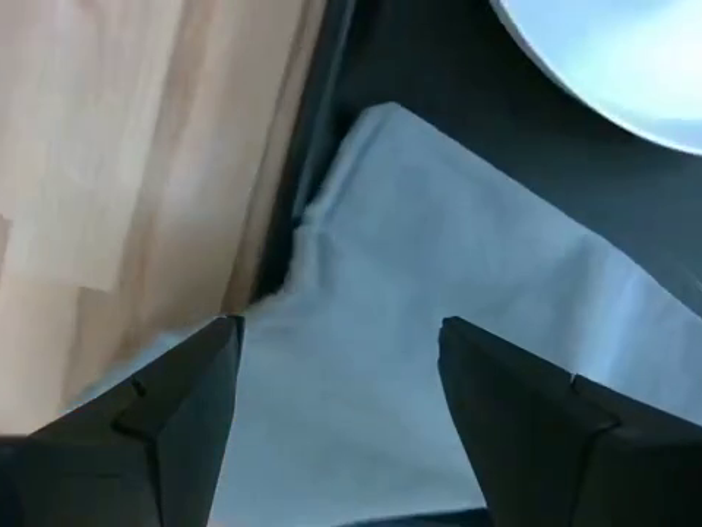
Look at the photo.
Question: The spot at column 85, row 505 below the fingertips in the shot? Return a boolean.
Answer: True.

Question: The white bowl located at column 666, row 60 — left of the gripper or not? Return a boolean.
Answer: false

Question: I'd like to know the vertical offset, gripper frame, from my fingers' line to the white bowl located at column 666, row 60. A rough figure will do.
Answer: Moving 7 centimetres up aligns it.

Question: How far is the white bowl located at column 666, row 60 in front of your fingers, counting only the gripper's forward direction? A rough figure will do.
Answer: Approximately 13 centimetres.

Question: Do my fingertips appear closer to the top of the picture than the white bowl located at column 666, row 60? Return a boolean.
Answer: False.

